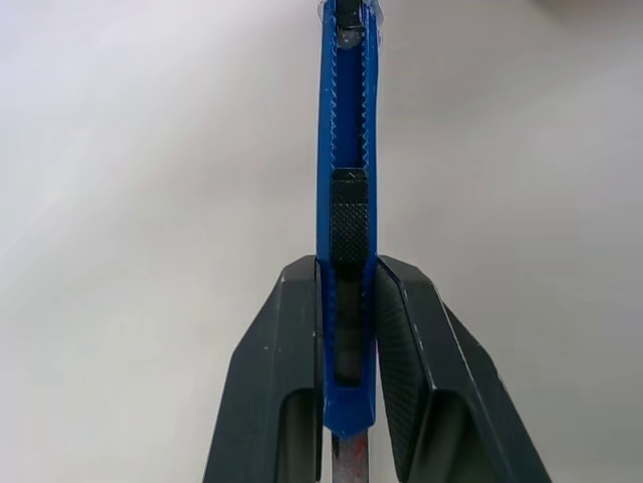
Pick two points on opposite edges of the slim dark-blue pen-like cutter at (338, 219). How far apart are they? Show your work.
True size ≈ 1.4 cm
Edge pixels: (317, 219), (376, 220)
Size in the image = √((376 - 317)² + (220 - 219)²) = 59 px
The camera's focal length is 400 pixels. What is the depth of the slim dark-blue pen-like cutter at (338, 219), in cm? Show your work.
Distance = focal length × true size / size in the image = 400 × 1.4 / 59 = 9.5 cm
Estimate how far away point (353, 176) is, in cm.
9.2
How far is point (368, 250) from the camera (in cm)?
8.9
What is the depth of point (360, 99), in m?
0.098
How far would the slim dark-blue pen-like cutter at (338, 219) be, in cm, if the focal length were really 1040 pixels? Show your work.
Distance = focal length × true size / size in the image = 1040 × 1.4 / 59 = 24.7 cm
